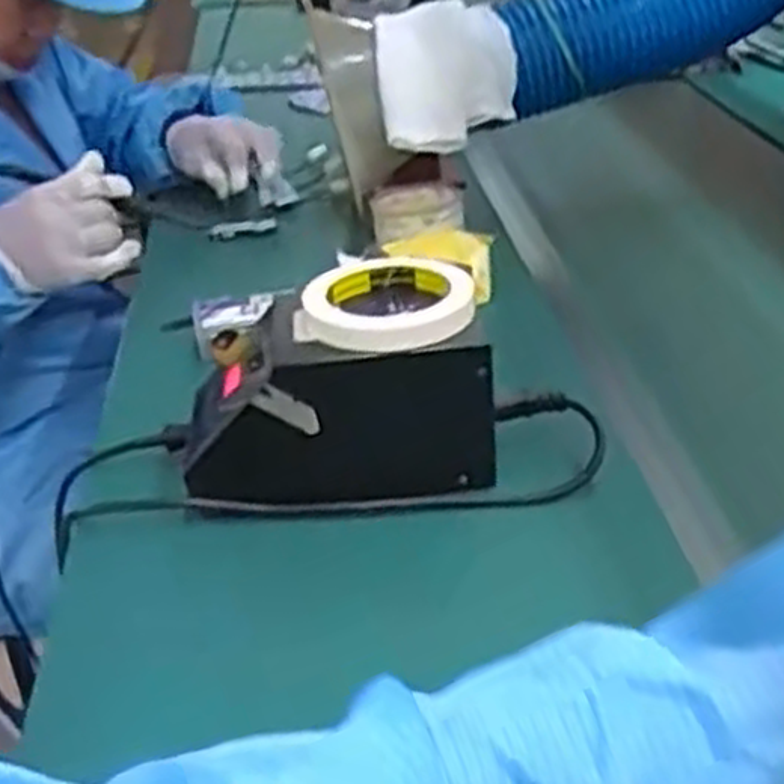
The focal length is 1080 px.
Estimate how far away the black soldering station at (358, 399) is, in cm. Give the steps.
Opposite edges: (195, 399), (493, 399)
True span: about 18.3 cm
Apparent span = 493 - 195 = 298 px
Distance from the camera = focal length * true span / apparent span = 1080 * 18.3 / 298 = 66.3 cm
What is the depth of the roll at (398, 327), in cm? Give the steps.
Opposite edges: (293, 314), (476, 304)
True span: about 11.0 cm
Apparent span = sqrt((476 - 293)^2 + (314 - 304)^2) = 183 px
Distance from the camera = focal length * true span / apparent span = 1080 * 11.0 / 183 = 64.9 cm
